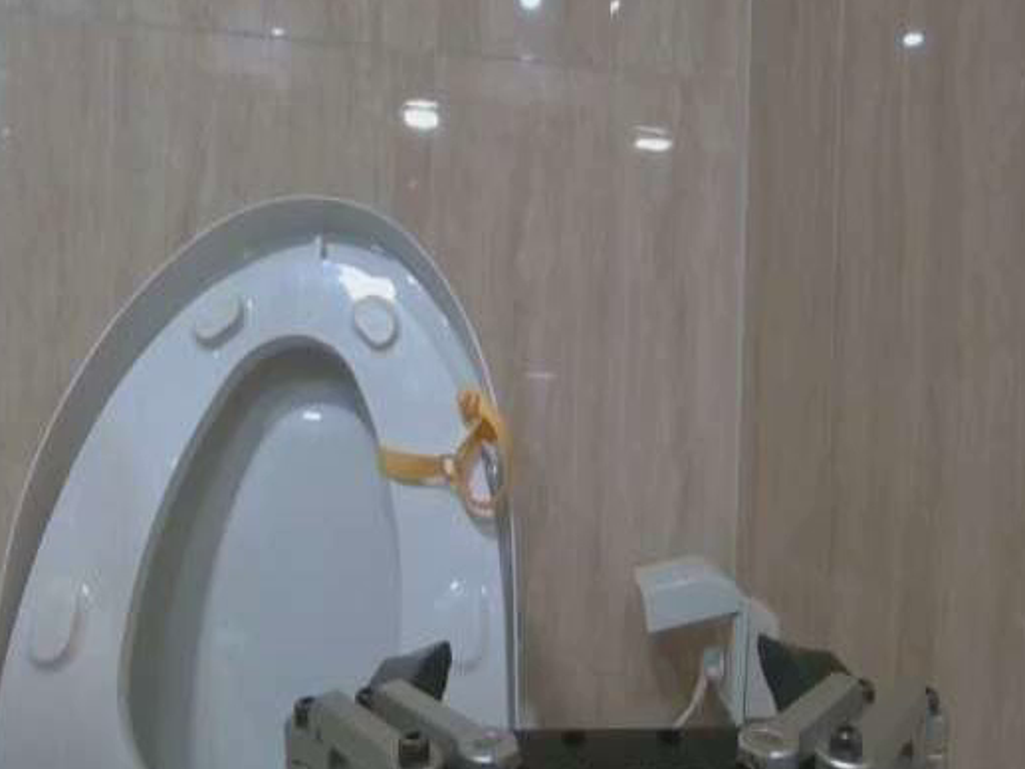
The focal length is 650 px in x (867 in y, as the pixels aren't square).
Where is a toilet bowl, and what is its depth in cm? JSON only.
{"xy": [217, 561], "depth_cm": 51.5}
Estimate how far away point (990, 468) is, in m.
0.411
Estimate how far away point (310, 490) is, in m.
0.531
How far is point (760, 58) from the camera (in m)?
0.817
